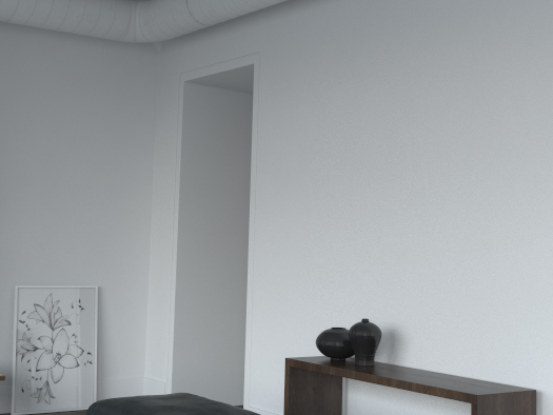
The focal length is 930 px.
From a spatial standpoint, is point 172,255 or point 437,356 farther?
point 172,255

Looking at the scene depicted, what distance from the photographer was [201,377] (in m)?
7.10

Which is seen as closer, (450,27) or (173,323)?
(450,27)

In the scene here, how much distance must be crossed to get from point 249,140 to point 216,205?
0.60m

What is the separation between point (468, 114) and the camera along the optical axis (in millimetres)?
4692

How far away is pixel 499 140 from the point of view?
4523 mm

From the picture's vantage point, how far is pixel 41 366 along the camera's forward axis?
22.0 feet

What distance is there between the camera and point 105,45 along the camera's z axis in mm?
7096

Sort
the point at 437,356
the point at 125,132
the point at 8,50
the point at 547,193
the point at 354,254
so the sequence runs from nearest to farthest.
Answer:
the point at 547,193, the point at 437,356, the point at 354,254, the point at 8,50, the point at 125,132

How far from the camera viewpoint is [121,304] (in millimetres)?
7155

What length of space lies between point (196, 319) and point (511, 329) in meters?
3.16

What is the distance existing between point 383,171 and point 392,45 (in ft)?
2.29

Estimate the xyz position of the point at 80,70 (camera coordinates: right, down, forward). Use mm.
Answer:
(-1483, -1038, 6972)

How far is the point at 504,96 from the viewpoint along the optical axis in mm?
4510

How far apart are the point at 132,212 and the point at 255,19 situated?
1884mm

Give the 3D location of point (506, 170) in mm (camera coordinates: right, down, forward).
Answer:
(1093, -181, 4482)

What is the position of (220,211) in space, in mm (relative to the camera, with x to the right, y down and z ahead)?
(-431, 26, 7217)

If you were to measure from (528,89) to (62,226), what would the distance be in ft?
12.4

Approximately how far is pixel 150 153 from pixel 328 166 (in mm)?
2180

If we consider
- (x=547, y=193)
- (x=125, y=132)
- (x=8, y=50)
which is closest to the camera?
(x=547, y=193)

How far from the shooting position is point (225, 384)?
23.7 feet

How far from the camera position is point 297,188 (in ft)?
19.1

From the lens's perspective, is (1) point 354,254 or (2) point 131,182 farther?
(2) point 131,182
